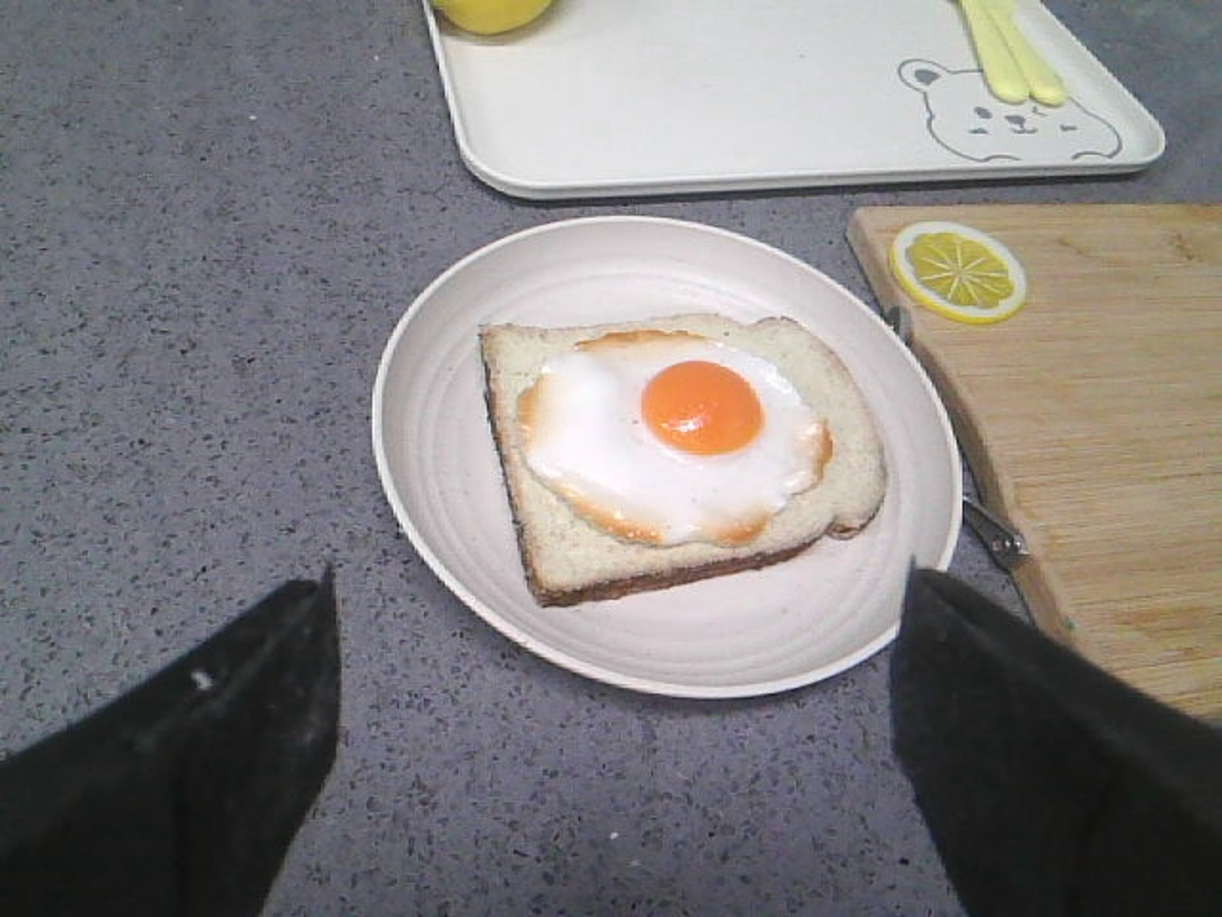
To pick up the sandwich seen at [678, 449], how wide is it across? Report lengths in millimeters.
About 135 mm.

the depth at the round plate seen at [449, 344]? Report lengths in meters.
It's 0.34 m away.

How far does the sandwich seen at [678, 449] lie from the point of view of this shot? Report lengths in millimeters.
Close to 306 mm.

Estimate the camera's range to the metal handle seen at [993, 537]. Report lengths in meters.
0.33 m from the camera.

